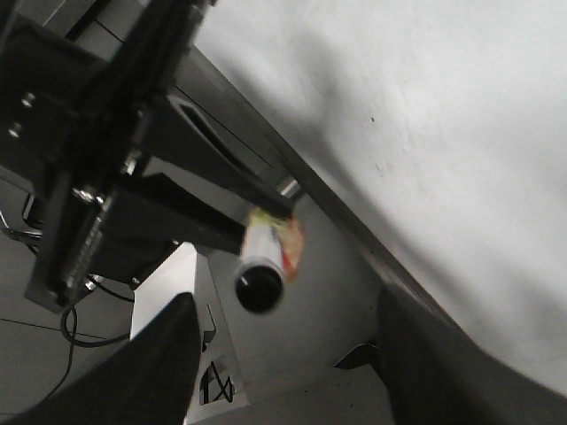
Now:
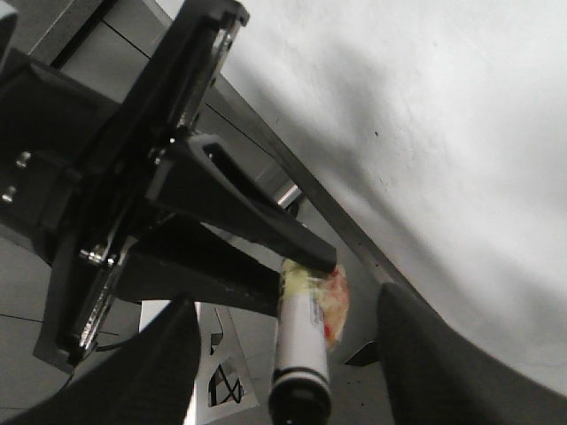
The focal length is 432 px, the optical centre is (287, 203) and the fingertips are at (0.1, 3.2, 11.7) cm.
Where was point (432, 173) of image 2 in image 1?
[427, 156]
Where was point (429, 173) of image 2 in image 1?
[424, 155]
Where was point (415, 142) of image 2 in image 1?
[411, 125]
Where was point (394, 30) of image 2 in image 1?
[389, 15]
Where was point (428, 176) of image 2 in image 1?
[423, 159]
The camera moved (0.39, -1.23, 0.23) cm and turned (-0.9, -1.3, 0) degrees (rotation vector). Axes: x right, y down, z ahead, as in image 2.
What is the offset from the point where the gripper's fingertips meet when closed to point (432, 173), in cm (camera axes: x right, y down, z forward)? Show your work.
Match in image 1: (427, 156)
Lens distortion: small
Corrected for the turn = (427, 156) rotated by (0.9, 1.3, 0) degrees = (438, 149)
Shift in y = 149 - 173 = -24 px
Pixels from centre = 149 - 203 = -54 px
Depth = (focal length × move down - pixels from centre × move ahead) / shift = (432 × (-1.23) - (-54) × 0.23) / (-24) = (-531.36 - (-12.42)) / (-24) = -518.94 / (-24) = 21.6 cm
Right of the camera = (x - centre x) × depth / focal length = (432 - 287) × 21.6 / 432 = 7.2 cm
Down from the camera = (y - centre y) × depth / focal length = (173 - 203) × 21.6 / 432 = -1.5 cm
From the fingertips = (right, down, depth) - fingertips = (7.2, -1.5, 21.6) - (0.1, 3.2, 11.7) = (7.1, -4.7, 9.9) cm
Between the fingers? no
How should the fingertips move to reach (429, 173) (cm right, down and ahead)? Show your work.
Match in image 1: (424, 155)
Lens distortion: small
Corrected for the turn = (424, 155) rotated by (0.9, 1.3, 0) degrees = (435, 148)
Shift in y = 148 - 173 = -25 px
Pixels from centre = 148 - 203 = -55 px
Depth = (focal length × move down - pixels from centre × move ahead) / shift = (432 × (-1.23) - (-55) × 0.23) / (-25) = (-531.36 - (-12.65)) / (-25) = -518.71 / (-25) = 20.7 cm
Right of the camera = (x - centre x) × depth / focal length = (429 - 287) × 20.7 / 432 = 6.8 cm
Down from the camera = (y - centre y) × depth / focal length = (173 - 203) × 20.7 / 432 = -1.4 cm
From the fingertips = (right, down, depth) - fingertips = (6.8, -1.4, 20.7) - (0.1, 3.2, 11.7) = (6.7, -4.6, 9.0) cm
Between the fingers? no
